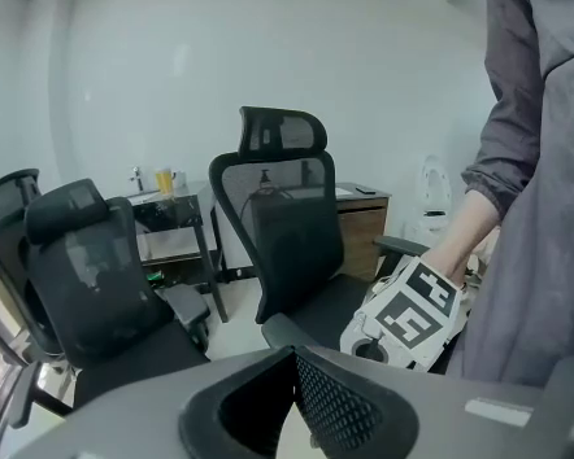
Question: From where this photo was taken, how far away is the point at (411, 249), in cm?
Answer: It's roughly 64.3 centimeters from the lens.

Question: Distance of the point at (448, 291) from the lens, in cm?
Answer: Close to 15.5 centimeters.

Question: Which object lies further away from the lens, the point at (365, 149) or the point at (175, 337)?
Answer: The point at (365, 149) is more distant.

